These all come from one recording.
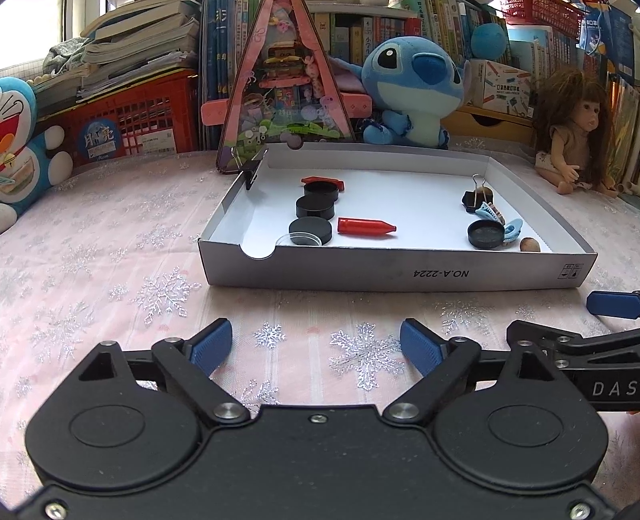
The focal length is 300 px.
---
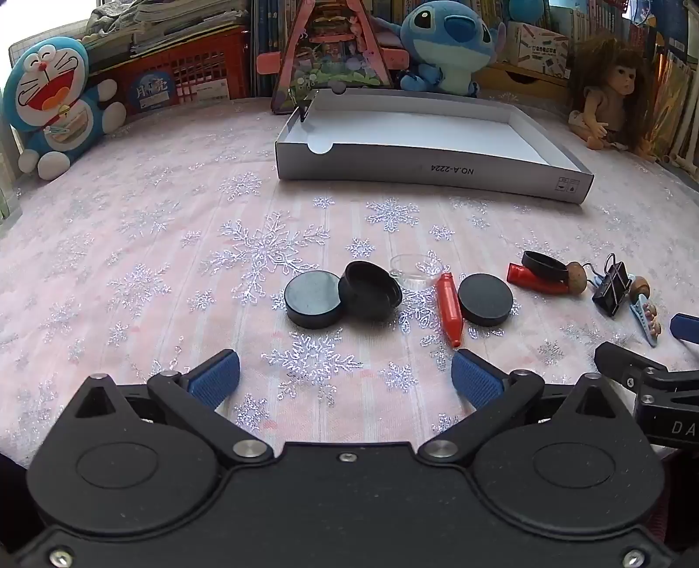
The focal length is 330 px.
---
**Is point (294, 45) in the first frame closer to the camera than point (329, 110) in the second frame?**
Yes.

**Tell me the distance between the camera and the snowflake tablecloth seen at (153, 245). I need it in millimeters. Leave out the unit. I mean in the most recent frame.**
218

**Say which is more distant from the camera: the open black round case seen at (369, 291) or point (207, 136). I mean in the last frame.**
point (207, 136)

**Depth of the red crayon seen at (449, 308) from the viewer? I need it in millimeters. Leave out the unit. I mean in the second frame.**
168

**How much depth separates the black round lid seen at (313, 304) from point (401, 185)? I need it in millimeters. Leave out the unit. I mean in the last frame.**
100

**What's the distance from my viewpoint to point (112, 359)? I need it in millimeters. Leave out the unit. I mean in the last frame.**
148

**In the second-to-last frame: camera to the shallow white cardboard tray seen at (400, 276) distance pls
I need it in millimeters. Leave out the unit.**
177

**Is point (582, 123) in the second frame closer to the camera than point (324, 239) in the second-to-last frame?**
No.

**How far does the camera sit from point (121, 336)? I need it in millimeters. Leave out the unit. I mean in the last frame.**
159

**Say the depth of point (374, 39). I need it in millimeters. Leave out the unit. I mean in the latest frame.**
368

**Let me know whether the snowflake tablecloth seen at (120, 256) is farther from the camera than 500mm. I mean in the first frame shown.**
No.

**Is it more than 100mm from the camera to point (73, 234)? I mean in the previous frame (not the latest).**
Yes.

